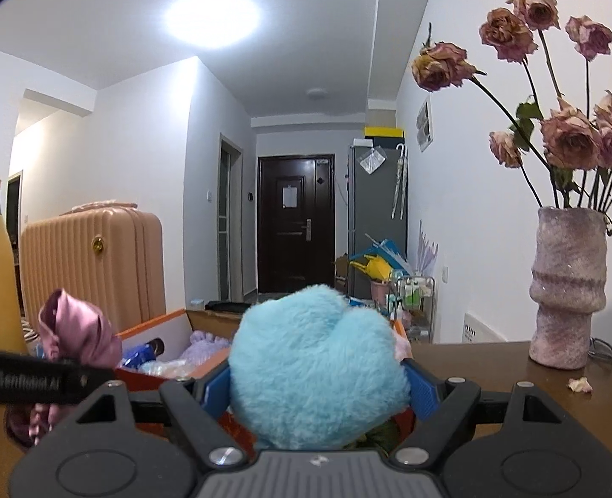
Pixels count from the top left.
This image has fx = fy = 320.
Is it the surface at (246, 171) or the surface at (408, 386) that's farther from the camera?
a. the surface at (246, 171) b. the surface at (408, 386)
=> a.
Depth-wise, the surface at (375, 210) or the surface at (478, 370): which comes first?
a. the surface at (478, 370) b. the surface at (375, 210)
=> a.
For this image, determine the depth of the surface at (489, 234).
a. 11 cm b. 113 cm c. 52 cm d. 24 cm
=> b.
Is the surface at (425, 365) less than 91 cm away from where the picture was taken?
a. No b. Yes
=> b.
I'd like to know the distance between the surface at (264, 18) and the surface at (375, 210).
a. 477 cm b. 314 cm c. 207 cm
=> c.
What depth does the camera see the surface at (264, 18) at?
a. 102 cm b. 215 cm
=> b.
